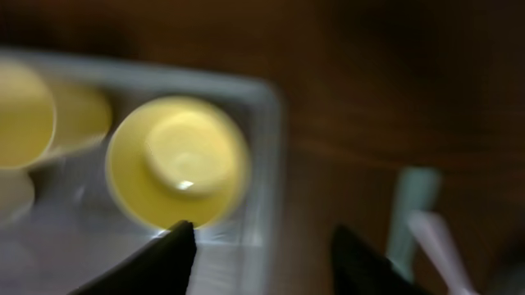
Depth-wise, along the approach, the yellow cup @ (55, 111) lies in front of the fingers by 0.103 metres.
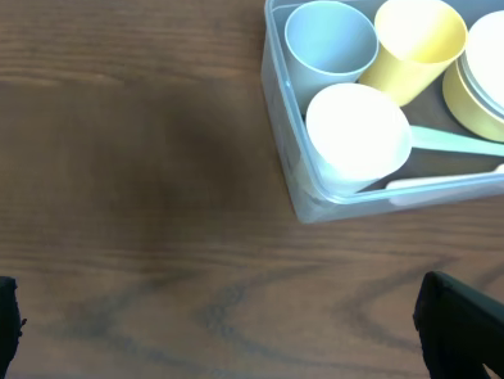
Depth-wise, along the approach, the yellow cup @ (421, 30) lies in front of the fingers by 0.304 metres.
